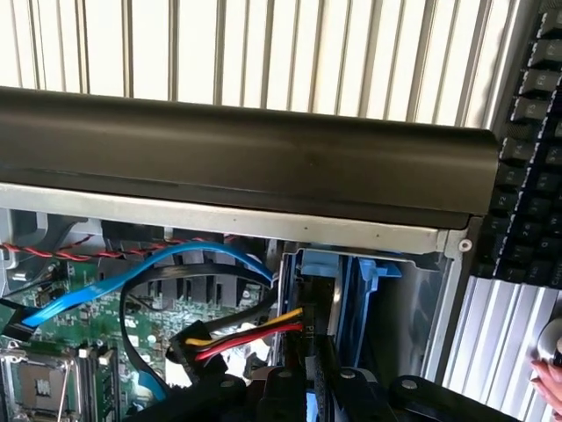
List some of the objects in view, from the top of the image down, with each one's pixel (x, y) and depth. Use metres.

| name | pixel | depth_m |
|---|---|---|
| black keyboard | [521, 240] | 0.267 |
| red twisted wire | [61, 253] | 0.154 |
| black flat cable | [193, 270] | 0.219 |
| blue flat cable | [97, 289] | 0.186 |
| green motherboard | [116, 388] | 0.342 |

